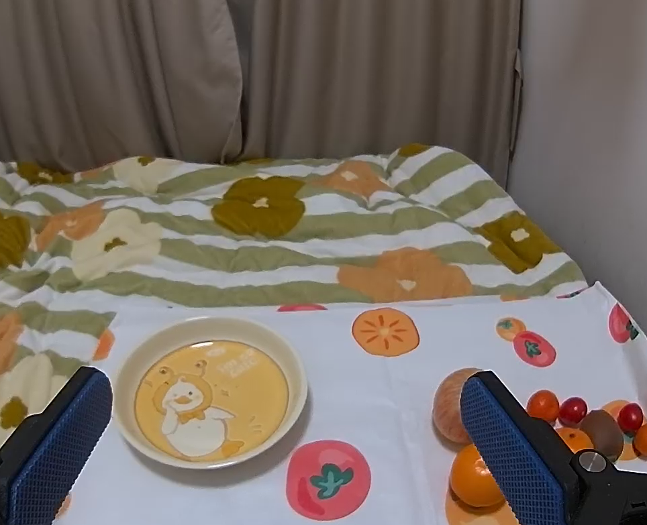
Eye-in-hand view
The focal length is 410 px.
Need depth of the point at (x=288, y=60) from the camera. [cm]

Looks like 129.3 cm.

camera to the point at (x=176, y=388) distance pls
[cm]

Somewhere near 40.4 cm.

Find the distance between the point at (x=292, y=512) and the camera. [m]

Estimated at 0.305 m.

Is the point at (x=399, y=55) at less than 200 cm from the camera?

yes

